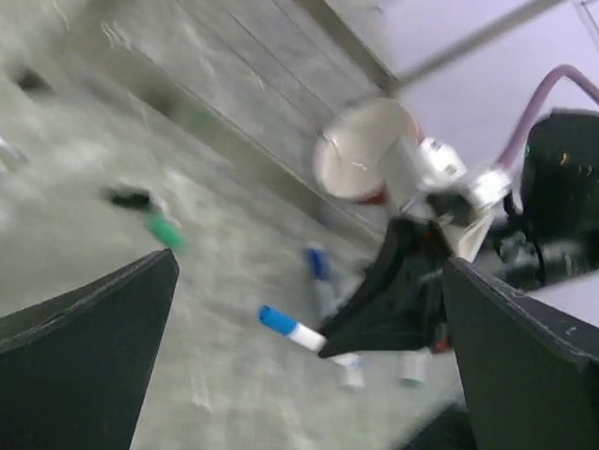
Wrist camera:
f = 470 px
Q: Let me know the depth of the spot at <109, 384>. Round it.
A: about 4 in
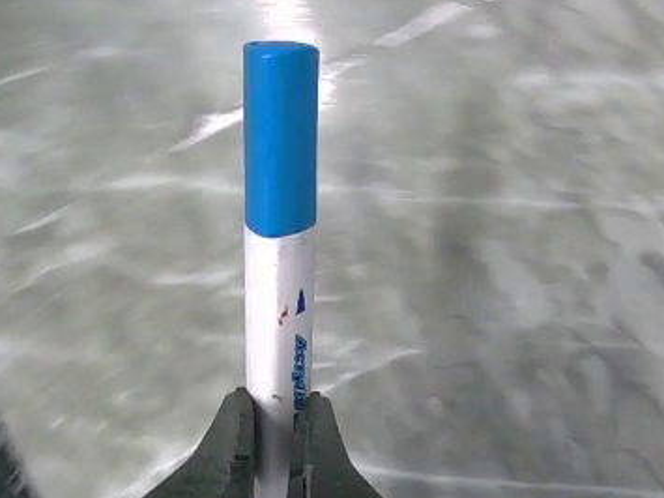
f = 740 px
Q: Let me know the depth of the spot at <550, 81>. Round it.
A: about 7 in
